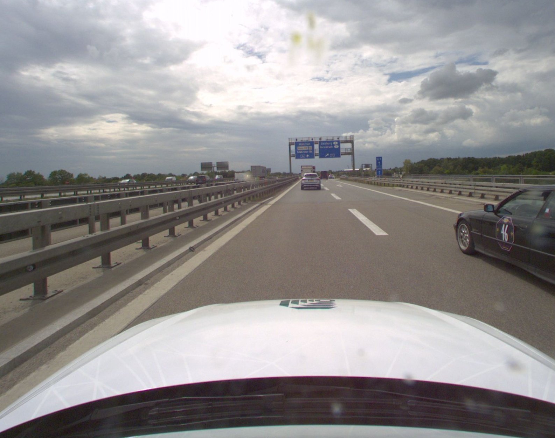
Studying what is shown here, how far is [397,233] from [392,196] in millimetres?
13366

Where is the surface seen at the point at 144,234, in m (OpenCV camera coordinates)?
(-2.27, 0.24, 6.15)

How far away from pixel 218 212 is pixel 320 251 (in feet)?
21.4

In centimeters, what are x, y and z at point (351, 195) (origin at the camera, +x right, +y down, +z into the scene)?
(507, -156, 2257)

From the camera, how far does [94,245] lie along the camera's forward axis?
16.2 ft

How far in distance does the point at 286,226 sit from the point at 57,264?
251 inches

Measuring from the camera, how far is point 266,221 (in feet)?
36.0

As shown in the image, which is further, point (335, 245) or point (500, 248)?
point (335, 245)

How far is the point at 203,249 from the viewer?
23.5 ft

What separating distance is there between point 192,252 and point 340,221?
5073mm

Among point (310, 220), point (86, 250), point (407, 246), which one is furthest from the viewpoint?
point (310, 220)

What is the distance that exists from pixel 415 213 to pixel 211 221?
6982 mm

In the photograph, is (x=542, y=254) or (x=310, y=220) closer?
(x=542, y=254)

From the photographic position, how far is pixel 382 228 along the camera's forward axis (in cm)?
906

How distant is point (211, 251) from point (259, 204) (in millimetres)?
9596

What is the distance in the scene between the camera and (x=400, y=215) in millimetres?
11552

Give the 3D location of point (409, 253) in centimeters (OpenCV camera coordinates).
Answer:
(240, 61, 611)

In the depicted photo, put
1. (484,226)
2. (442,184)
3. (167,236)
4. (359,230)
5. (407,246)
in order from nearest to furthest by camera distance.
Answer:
1. (484,226)
2. (407,246)
3. (167,236)
4. (359,230)
5. (442,184)

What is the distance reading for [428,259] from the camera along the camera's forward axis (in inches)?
229

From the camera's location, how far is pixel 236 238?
27.0ft

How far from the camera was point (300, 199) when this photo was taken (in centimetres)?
2023

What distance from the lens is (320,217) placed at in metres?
11.5

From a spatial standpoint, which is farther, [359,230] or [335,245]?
[359,230]
